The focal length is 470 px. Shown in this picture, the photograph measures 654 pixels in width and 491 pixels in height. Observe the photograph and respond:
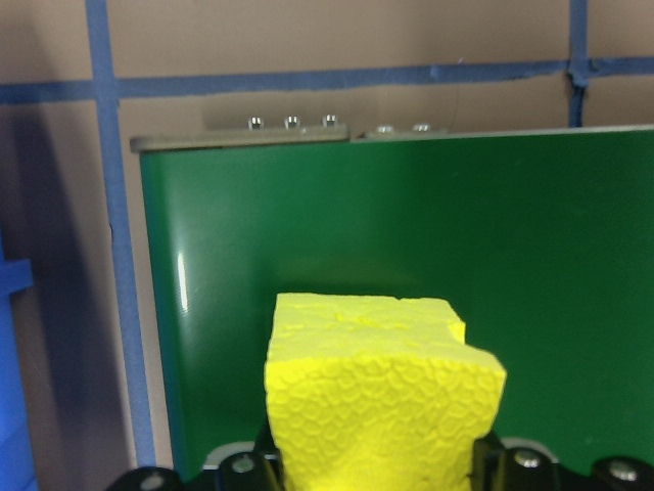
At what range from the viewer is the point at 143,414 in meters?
0.251

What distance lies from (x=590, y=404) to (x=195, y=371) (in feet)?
0.528

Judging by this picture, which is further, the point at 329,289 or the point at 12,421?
the point at 12,421

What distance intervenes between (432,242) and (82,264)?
6.88 inches

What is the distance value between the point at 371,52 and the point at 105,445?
0.247 m

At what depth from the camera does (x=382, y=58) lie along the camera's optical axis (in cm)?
23.8

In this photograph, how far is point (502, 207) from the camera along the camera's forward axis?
0.185 metres

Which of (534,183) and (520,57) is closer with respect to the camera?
(534,183)

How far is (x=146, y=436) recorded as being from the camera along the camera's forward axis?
25.3 centimetres

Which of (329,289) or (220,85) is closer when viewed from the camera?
(329,289)

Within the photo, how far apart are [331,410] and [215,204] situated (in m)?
0.097

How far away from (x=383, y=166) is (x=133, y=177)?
0.430 feet

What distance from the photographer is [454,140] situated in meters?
0.181

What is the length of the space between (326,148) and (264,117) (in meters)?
0.073

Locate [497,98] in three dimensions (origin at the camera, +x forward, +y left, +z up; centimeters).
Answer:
(24.5, -8.6, 7.6)

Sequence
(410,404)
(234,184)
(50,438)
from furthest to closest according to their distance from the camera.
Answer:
(50,438)
(234,184)
(410,404)

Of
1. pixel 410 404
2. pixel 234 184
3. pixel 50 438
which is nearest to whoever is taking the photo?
pixel 410 404

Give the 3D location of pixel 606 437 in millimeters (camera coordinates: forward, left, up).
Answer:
(197, -115, -80)

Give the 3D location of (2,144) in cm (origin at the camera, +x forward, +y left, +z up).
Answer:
(23.0, 16.0, 5.0)

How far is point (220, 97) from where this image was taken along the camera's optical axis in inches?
9.24

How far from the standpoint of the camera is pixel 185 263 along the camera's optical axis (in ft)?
0.589

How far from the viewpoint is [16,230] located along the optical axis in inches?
9.26

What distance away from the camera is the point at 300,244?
18.1 centimetres
